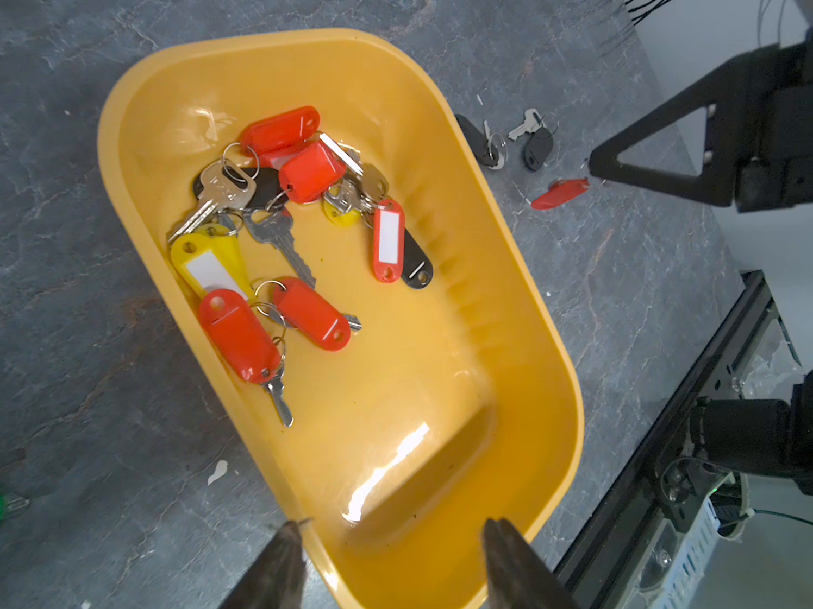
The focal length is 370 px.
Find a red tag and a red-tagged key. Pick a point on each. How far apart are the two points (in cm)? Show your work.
Red tag: pixel (388, 218), depth: about 23.0 cm
Red-tagged key: pixel (232, 327), depth: about 17.9 cm
Difference across the image: about 9.9 cm
Depth difference = 23.0 - 17.9 = 5.1 cm
Total distance = sqrt(difference across the image^2 + depth difference^2) = sqrt(9.9^2 + 5.1^2) = 11.1 cm
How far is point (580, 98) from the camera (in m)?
0.386
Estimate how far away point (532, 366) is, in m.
0.229
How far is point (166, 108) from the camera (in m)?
0.147
